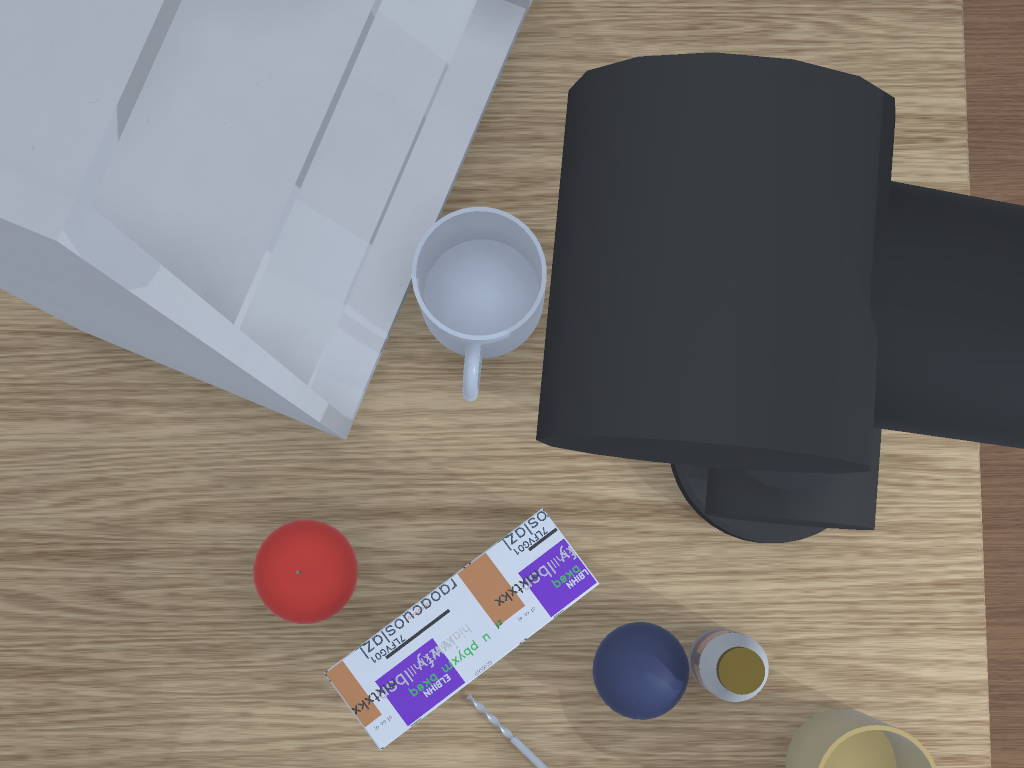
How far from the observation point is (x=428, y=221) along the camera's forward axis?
117.3cm

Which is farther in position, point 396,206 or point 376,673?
point 396,206

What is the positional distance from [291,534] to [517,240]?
0.846 ft

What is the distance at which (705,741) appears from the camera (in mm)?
1147

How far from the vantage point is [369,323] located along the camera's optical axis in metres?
1.165

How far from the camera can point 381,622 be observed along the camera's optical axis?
115.6cm

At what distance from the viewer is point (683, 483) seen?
1134 millimetres

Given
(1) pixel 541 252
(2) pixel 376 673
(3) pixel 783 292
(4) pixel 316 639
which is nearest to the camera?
(3) pixel 783 292

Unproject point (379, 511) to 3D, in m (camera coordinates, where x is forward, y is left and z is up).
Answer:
(1.165, 0.095, -0.092)

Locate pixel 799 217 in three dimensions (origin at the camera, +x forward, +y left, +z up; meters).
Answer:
(0.484, -0.086, 0.050)

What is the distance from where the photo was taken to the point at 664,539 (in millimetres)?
1162

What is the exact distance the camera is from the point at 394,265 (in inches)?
46.06

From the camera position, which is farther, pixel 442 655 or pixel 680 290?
pixel 442 655

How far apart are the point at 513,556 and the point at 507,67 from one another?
1.360 ft

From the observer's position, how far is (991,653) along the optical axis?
179.7 cm

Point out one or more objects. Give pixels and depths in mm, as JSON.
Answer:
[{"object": "mug", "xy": [479, 285], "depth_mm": 1178}, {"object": "bottle", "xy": [728, 664], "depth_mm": 1045}]

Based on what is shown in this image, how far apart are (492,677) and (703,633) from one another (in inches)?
6.04

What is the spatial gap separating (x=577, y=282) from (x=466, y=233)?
0.655 m
